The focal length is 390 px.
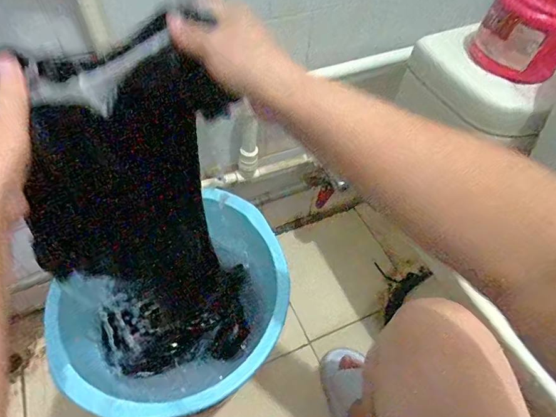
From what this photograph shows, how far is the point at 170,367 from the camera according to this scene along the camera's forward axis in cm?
60.0

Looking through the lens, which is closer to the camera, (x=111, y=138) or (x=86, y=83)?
(x=86, y=83)

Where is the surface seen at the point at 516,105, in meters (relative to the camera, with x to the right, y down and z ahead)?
(0.291, -0.127, 0.481)

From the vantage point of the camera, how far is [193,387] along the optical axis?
600 mm

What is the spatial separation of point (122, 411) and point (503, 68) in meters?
0.620

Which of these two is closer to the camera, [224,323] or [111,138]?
[111,138]

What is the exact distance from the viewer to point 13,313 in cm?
86.5

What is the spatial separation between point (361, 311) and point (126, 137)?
818 millimetres

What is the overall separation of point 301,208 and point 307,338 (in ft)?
1.112

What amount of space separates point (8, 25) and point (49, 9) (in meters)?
0.053

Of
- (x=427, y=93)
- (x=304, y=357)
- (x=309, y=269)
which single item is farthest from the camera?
(x=309, y=269)

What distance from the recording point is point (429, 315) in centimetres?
45.9

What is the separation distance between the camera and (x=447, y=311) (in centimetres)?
43.2

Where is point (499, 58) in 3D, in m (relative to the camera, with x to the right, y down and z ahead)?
(0.263, -0.178, 0.466)

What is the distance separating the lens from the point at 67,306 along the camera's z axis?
55.8cm

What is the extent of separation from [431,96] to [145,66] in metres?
0.381

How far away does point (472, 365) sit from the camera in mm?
428

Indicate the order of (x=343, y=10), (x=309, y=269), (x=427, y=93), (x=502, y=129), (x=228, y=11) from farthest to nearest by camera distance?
(x=309, y=269)
(x=343, y=10)
(x=427, y=93)
(x=502, y=129)
(x=228, y=11)

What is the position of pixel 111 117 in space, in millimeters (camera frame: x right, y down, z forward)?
(-144, -79, 332)

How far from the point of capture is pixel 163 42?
0.309 m

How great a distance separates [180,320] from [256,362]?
0.482ft

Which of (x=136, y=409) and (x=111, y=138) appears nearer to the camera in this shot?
(x=111, y=138)

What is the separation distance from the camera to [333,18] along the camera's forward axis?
791 millimetres
